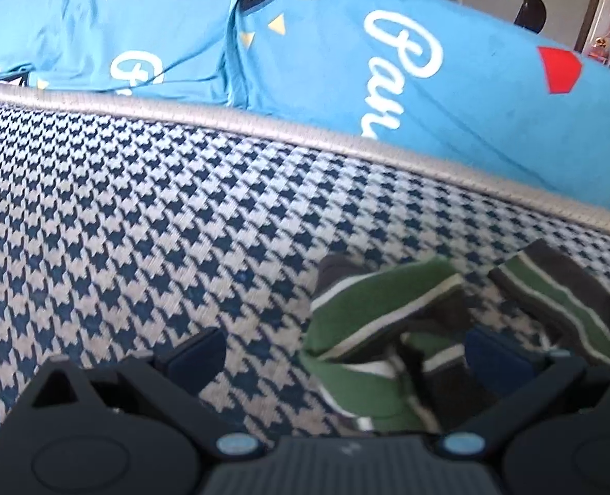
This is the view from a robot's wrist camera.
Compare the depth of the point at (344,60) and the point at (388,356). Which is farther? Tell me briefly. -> The point at (344,60), I'd say.
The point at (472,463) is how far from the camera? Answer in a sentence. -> It's about 5.3 centimeters away.
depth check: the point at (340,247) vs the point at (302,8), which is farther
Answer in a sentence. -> The point at (302,8) is more distant.
